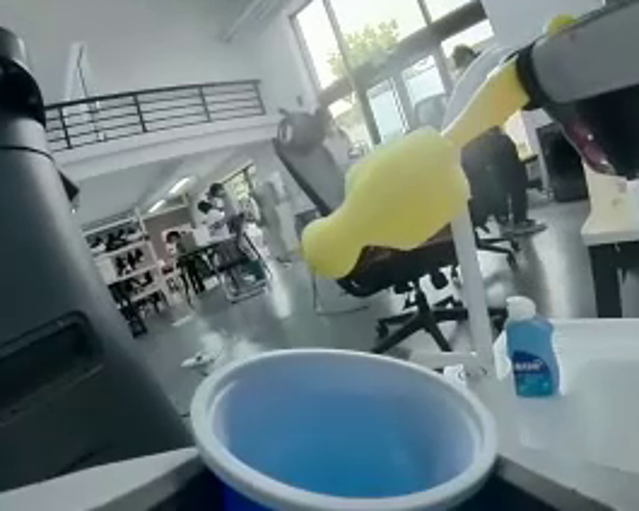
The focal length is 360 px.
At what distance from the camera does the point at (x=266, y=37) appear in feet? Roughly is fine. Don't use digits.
nineteen feet
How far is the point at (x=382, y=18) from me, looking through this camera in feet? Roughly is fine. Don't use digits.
sixteen feet
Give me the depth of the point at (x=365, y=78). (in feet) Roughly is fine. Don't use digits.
seventeen feet
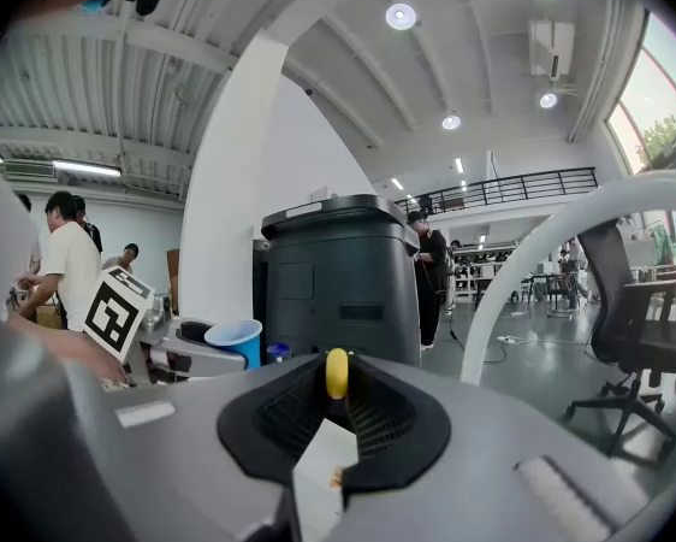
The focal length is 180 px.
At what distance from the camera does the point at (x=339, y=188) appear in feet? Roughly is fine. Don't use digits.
seven feet
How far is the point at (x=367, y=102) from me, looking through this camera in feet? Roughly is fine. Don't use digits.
twelve feet
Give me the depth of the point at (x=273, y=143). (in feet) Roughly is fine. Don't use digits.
five feet
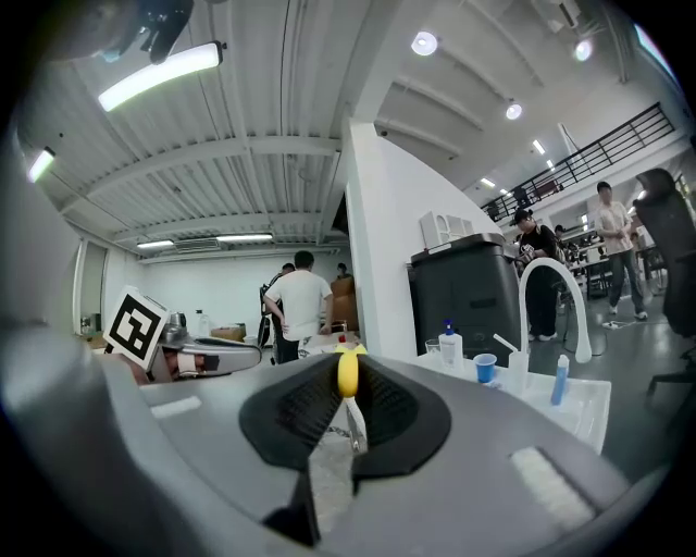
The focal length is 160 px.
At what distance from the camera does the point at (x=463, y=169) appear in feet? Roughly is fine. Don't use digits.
fourteen feet
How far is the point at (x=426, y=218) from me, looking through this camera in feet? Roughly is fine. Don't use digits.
seven feet
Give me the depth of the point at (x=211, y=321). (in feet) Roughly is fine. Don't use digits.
ten feet
